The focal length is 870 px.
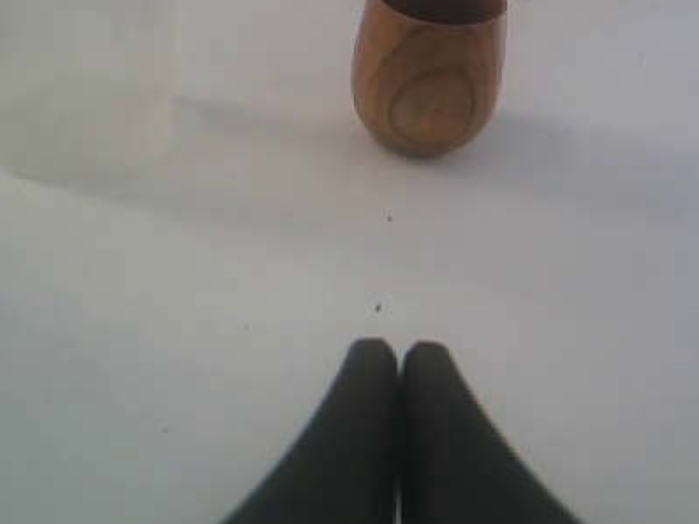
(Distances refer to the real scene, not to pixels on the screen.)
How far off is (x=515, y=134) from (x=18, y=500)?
0.299m

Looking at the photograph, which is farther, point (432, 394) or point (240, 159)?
point (240, 159)

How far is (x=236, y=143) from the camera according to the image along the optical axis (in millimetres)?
433

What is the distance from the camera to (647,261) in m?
0.388

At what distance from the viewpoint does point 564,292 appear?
1.205 feet

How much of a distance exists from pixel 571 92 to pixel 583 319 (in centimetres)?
19.5

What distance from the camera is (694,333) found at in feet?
1.163

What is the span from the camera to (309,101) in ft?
1.542

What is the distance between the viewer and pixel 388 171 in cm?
42.5

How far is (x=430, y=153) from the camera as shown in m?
0.425

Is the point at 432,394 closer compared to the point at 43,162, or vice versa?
the point at 432,394

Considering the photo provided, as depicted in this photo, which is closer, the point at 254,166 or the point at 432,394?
the point at 432,394

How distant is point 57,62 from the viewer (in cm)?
35.1

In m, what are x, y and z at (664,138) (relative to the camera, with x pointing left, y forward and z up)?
(-0.175, 0.471, 0.069)

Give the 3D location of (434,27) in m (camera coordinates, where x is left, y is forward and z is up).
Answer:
(-0.037, 0.369, 0.102)

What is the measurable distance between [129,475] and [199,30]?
31.6cm

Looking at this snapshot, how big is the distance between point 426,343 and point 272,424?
0.067 metres

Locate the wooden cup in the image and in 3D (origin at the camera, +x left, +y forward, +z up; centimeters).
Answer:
(430, 60), at (-3.6, 38.1, 9.0)
